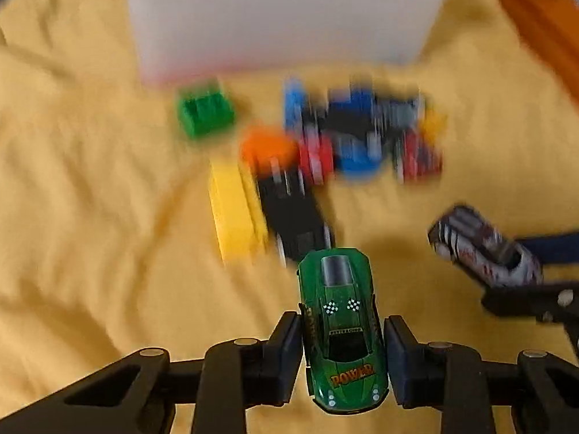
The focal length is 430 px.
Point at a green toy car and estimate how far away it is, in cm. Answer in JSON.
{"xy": [343, 331], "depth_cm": 13.1}
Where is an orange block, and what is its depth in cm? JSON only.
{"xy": [268, 150], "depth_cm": 26.4}
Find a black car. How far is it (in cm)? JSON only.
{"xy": [294, 217], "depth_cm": 22.0}
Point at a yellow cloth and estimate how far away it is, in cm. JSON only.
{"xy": [27, 222], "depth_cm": 21.4}
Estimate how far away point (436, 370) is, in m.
0.10
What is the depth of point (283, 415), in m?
0.18
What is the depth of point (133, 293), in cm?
20.7
